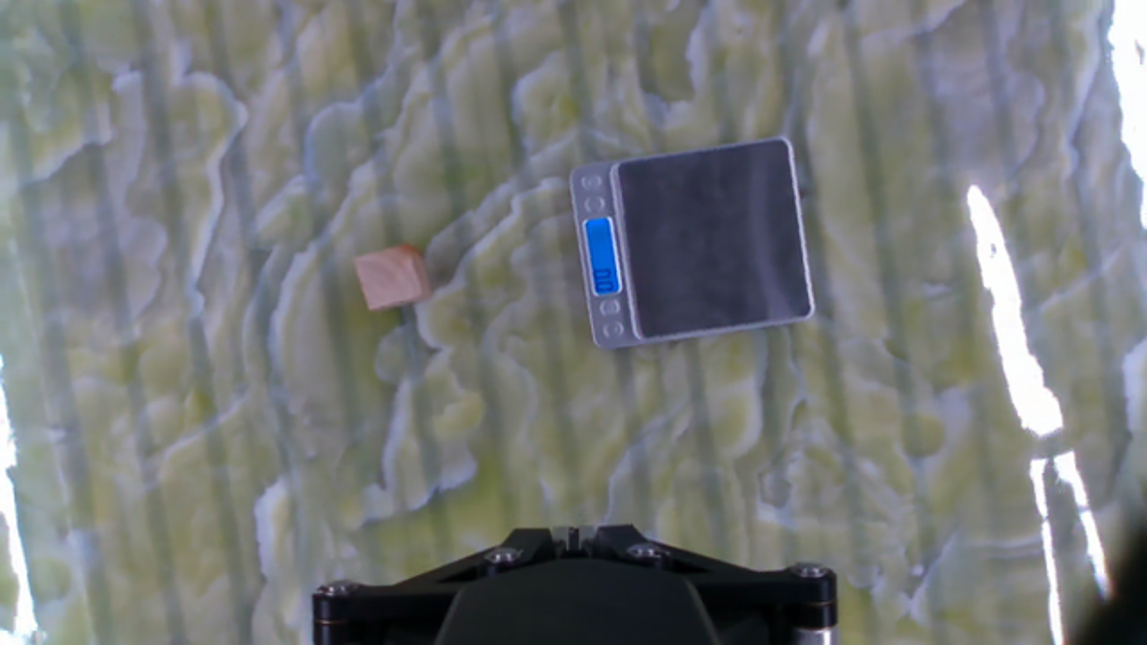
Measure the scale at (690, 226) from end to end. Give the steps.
Physical size ~ 12.6 cm
Endpoints: (582, 258), (802, 228)
Size in the image = sqrt((802 - 582)**2 + (258 - 228)**2) = 222 px
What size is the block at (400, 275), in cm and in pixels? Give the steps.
Physical size ~ 3.5 cm
Endpoints: (361, 285), (424, 269)
Size in the image = sqrt((424 - 361)**2 + (285 - 269)**2) = 65 px
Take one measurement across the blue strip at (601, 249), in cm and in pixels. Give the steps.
Physical size ~ 4.4 cm
Endpoints: (597, 218), (608, 295)
Size in the image = sqrt((608 - 597)**2 + (295 - 218)**2) = 78 px
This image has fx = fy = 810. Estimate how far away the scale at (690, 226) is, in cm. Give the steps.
Depth = focal length * physical size / size in the image = 810 * 12.6 / 222 = 46.0 cm
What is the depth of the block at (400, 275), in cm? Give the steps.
Depth = focal length * physical size / size in the image = 810 * 3.5 / 65 = 43.6 cm
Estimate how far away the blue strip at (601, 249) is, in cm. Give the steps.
Depth = focal length * physical size / size in the image = 810 * 4.4 / 78 = 45.7 cm
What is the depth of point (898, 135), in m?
0.473
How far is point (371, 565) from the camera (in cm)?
47.5
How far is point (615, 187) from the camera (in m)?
0.459
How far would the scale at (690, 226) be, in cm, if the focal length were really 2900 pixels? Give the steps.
Depth = focal length * physical size / size in the image = 2900 * 12.6 / 222 = 164.6 cm
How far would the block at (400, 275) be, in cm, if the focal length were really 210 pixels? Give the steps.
Depth = focal length * physical size / size in the image = 210 * 3.5 / 65 = 11.3 cm
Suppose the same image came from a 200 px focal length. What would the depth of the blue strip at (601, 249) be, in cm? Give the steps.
Depth = focal length * physical size / size in the image = 200 * 4.4 / 78 = 11.3 cm
